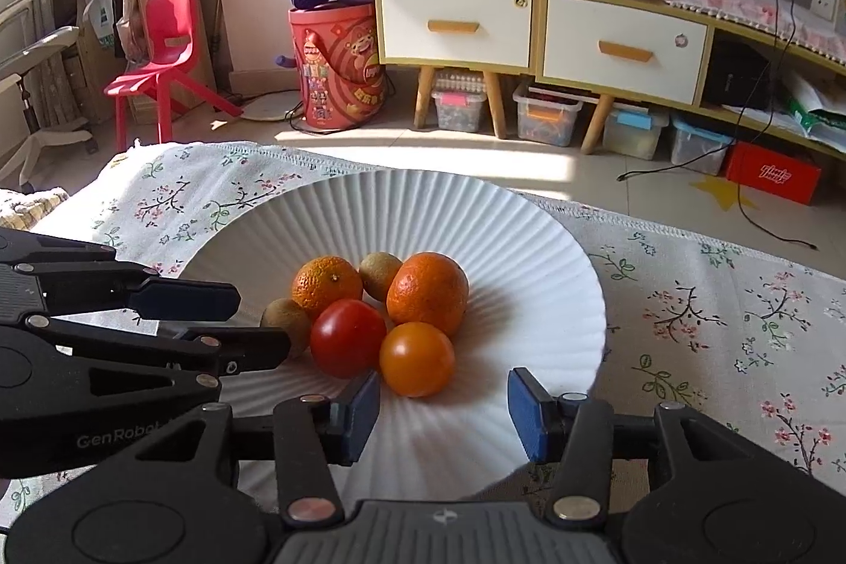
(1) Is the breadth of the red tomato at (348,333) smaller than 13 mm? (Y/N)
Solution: N
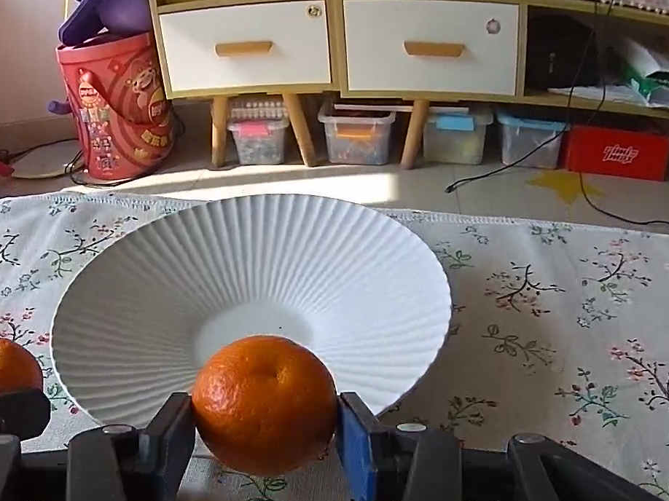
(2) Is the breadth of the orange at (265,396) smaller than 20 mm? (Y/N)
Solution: N
